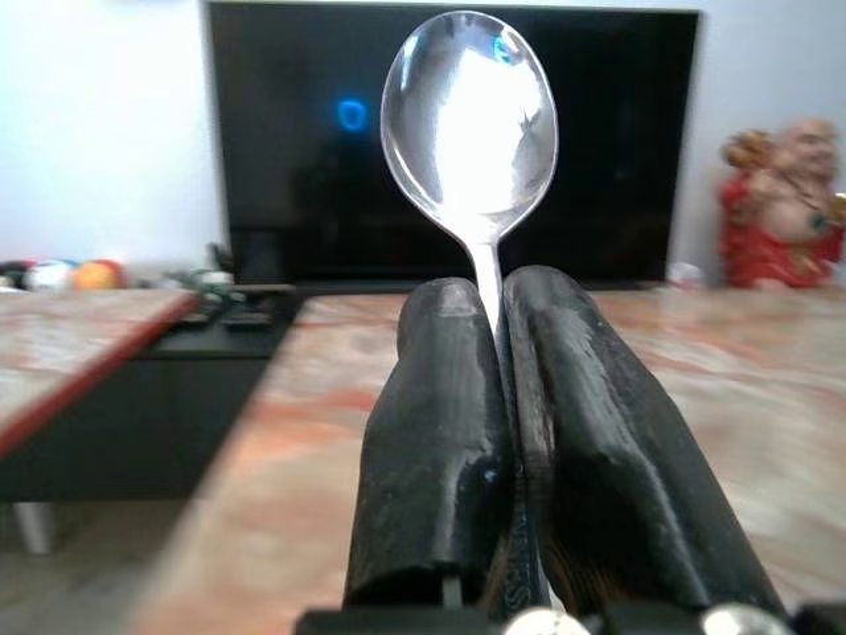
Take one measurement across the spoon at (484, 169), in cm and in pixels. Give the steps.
Real size ~ 3.6 cm
Opposite edges: (420, 209), (557, 125)
Size in pixels = sqrt((557 - 420)**2 + (209 - 125)**2) = 161 px
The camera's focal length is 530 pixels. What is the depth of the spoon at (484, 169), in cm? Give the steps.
Distance = focal length * real size / size in pixels = 530 * 3.6 / 161 = 11.9 cm
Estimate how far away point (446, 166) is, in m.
0.119
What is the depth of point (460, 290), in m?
0.089
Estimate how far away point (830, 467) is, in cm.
41.3
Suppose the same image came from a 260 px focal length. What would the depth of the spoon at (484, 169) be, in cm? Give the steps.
Distance = focal length * real size / size in pixels = 260 * 3.6 / 161 = 5.8 cm
